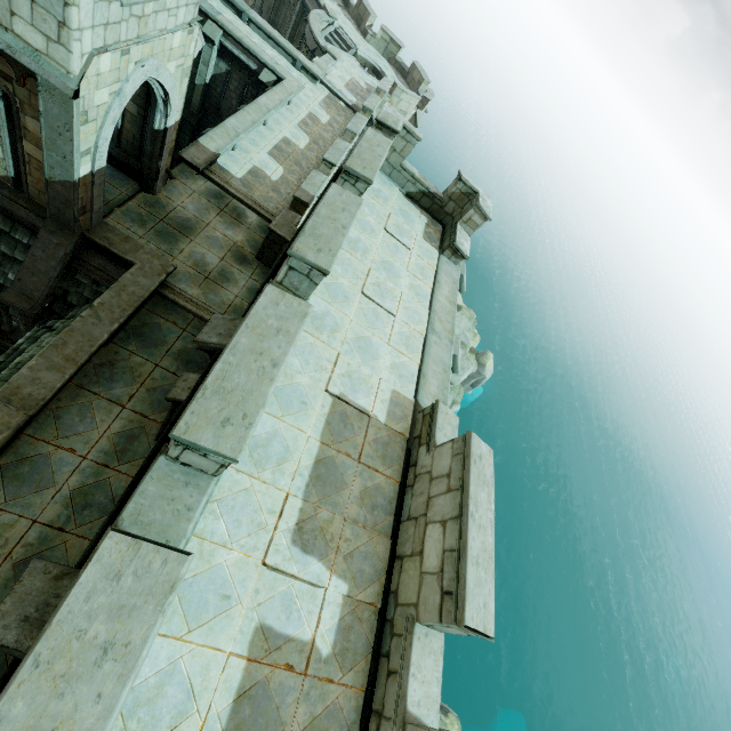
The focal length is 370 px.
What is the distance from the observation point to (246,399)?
364cm

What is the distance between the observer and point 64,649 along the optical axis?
2.28 meters

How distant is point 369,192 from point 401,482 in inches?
293

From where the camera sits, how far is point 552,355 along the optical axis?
258ft

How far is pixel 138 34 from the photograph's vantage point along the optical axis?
7055mm

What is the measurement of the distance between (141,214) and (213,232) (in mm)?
2039

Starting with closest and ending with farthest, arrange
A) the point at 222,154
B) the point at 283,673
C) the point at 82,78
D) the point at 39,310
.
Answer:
the point at 283,673 < the point at 82,78 < the point at 39,310 < the point at 222,154

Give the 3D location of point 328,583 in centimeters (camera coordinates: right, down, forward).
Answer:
(-47, 276, 463)

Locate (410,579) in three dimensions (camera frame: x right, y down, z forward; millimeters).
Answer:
(590, 2802, 4781)

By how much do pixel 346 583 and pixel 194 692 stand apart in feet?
6.21

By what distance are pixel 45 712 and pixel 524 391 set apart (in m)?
68.0

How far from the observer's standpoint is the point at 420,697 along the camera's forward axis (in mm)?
4090

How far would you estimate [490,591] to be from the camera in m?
4.35

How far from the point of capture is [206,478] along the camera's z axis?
12.6 ft

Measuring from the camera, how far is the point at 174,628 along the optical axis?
3.60 m

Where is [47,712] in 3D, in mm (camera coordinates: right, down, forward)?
(-1848, 2014, 2123)

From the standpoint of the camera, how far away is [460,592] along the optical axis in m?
4.05

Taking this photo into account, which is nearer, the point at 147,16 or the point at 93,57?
the point at 93,57

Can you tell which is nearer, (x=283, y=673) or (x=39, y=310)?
(x=283, y=673)

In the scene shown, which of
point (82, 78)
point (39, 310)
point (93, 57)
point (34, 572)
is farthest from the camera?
point (39, 310)

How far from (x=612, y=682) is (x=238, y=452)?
66.2m

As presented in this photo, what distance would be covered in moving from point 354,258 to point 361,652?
6837 mm

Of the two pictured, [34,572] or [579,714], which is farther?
[579,714]
